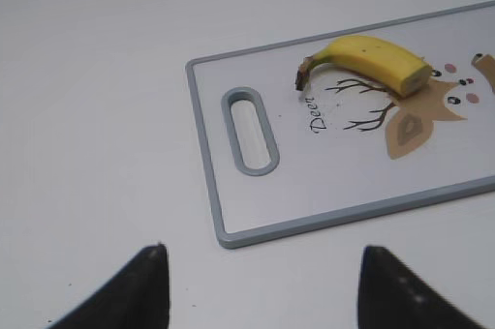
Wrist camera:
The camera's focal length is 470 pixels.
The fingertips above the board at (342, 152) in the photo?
No.
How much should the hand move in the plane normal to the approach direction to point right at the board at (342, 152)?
Move 7.5 centimeters right and 7.4 centimeters down.
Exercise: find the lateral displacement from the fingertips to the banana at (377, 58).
Approximately 11.3 centimeters right.
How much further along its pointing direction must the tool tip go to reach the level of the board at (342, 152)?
29.2 centimeters more.
